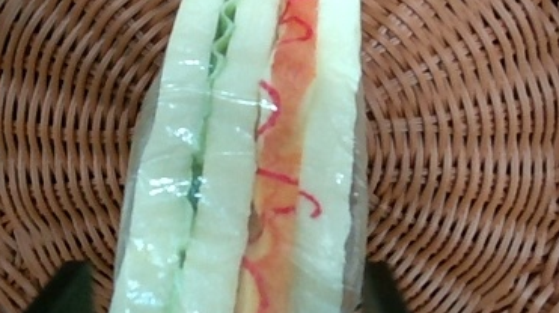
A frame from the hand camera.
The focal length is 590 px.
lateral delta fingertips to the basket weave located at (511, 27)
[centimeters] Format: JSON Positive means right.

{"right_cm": 9.5}

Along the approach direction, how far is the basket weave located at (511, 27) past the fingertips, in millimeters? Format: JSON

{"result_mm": 51}

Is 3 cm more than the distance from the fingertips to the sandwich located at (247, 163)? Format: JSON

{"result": false}

